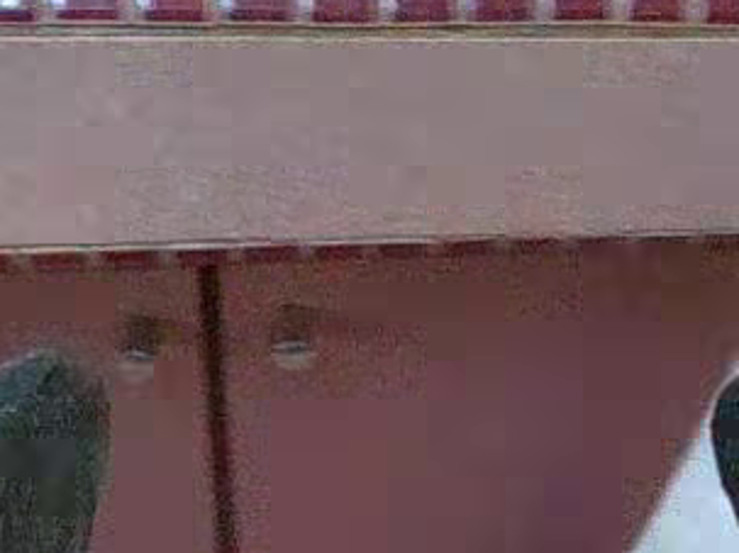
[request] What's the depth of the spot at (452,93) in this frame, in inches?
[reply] 10.3 in or so.
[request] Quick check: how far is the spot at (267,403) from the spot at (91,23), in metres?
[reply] Somewhere around 0.195 m.
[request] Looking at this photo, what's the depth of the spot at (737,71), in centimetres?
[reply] Close to 27.0 cm.
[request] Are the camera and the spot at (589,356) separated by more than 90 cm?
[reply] No.
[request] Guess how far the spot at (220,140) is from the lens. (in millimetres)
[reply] Roughly 261 mm from the viewpoint.
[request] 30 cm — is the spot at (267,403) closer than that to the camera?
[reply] No.
